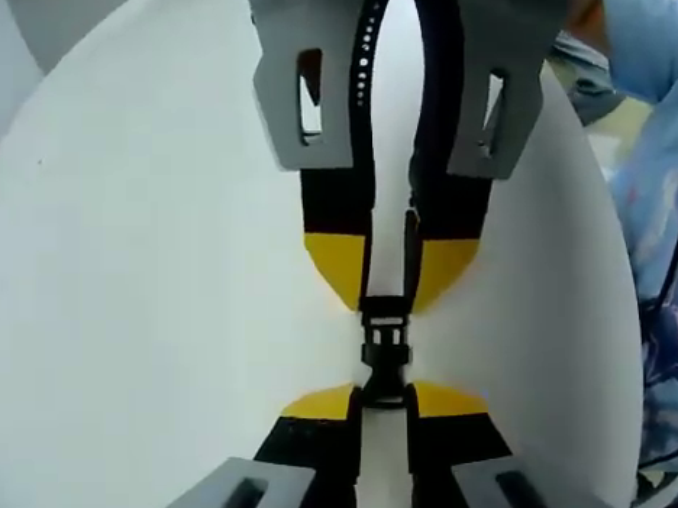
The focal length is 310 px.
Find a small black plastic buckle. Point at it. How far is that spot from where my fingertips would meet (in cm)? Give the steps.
Where the fingertips would meet: at (368, 360), depth ≈ 12.4 cm
Small black plastic buckle: at (384, 314), depth ≈ 13.0 cm
Ahead = object depth - fingertip depth = 13.0 - 12.4 = 0.6 cm
Right of the fingertips ≈ 0.7 cm
Down from the fingertips ≈ -1.9 cm
Straight-line distance = √(ahead² + right² + down²) = √(0.6² + 0.7² + (-1.9)²) = 2.1 cm
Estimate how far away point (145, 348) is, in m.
0.124
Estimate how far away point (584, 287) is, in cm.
13.8
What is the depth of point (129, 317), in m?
0.131
